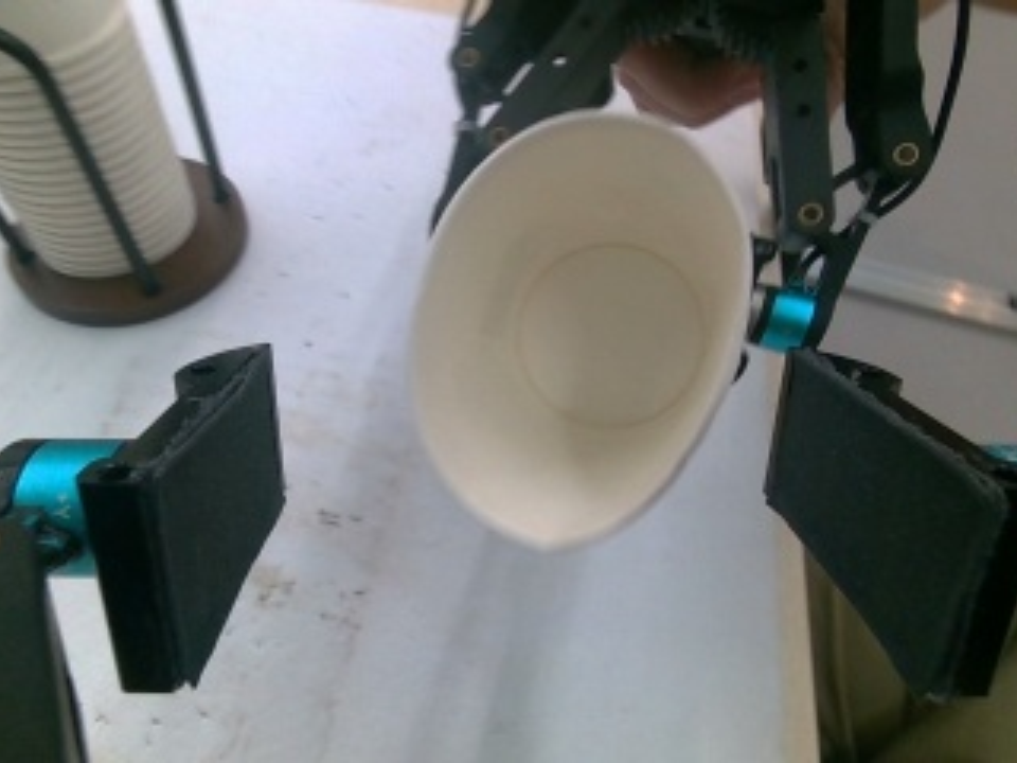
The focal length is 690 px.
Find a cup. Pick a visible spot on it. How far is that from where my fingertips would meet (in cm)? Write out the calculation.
Where the fingertips would meet: pixel (523, 427), depth: about 11.4 cm
Cup: pixel (583, 313), depth: about 14.8 cm
Ahead = object depth - fingertip depth = 14.8 - 11.4 = 3.4 cm
Right of the fingertips: about 1.6 cm
Down from the fingertips: about -2.2 cm
Distance = sqrt(ahead^2 + right^2 + down^2) = sqrt(3.4^2 + 1.6^2 + (-2.2)^2) = 4.4 cm
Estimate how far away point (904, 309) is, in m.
1.079
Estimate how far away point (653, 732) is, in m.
0.215
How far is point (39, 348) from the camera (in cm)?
29.4
